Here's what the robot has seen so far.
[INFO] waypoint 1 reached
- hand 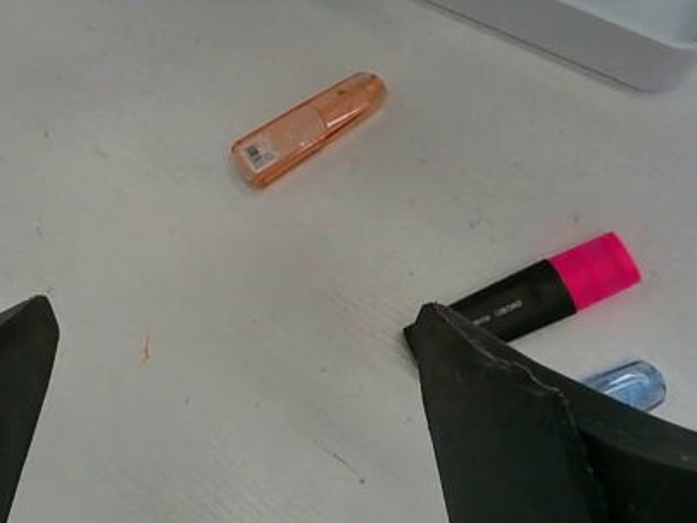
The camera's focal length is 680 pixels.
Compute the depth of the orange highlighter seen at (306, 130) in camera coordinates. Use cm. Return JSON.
{"answer_cm": 34.0}
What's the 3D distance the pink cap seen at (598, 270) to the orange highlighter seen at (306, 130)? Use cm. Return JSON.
{"answer_cm": 15.0}
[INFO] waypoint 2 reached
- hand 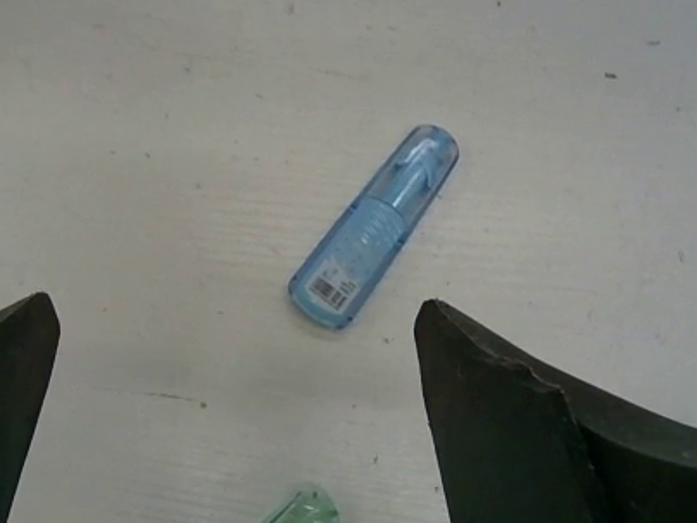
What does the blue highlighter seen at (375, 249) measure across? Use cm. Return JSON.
{"answer_cm": 2.4}
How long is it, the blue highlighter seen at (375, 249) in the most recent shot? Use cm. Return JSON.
{"answer_cm": 8.5}
